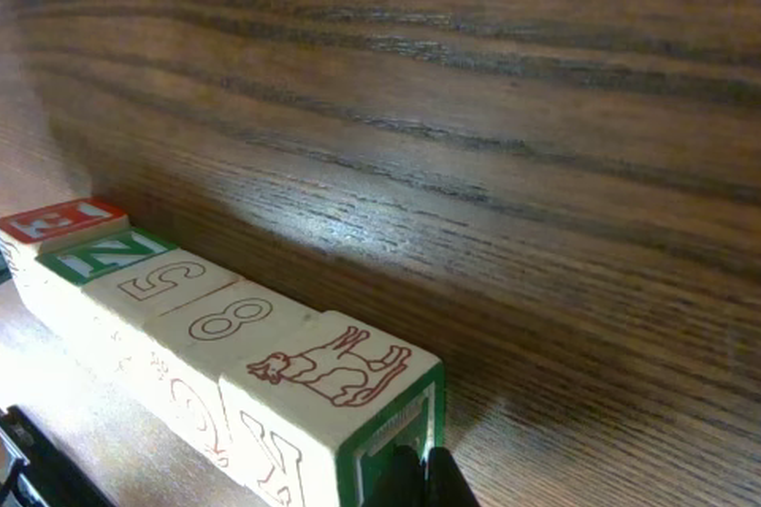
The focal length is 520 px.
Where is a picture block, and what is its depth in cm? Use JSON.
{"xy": [333, 393], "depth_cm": 9.0}
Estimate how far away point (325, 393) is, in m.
0.090
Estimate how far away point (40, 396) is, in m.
0.395
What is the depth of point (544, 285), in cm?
7.9
